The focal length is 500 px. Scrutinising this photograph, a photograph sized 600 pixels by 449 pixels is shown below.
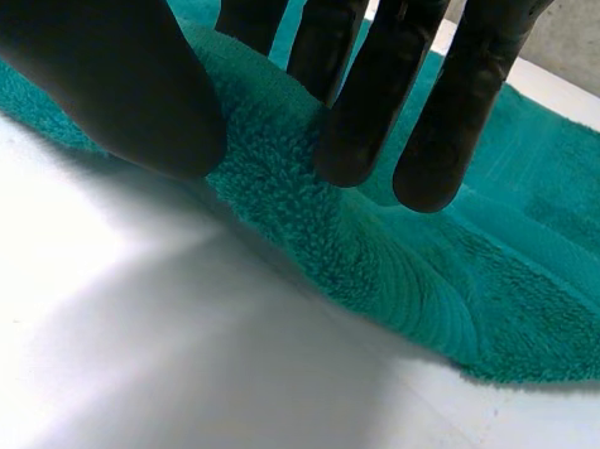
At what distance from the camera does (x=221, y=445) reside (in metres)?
0.151

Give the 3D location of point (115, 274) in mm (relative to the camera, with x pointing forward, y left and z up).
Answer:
(177, 66, -18)

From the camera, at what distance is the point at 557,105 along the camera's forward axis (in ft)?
1.613

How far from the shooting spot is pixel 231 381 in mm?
165

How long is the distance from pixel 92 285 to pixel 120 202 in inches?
1.58

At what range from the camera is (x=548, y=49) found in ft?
1.905

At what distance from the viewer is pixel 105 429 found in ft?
0.475

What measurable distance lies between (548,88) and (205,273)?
1.576 ft

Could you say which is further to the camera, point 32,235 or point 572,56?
point 572,56

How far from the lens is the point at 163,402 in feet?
0.505

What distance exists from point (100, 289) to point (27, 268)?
27mm

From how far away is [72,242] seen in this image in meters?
0.181

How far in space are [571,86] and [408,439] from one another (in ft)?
1.747

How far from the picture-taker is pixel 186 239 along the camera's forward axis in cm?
19.6

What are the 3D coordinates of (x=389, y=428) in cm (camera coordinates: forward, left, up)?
(17.2, -3.0, -6.8)

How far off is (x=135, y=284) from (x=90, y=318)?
0.064 feet

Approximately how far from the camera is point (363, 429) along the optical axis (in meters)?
0.168

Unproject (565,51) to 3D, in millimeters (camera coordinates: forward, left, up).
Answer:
(572, -303, 199)

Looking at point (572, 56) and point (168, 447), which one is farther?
point (572, 56)

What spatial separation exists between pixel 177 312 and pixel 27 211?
71 mm
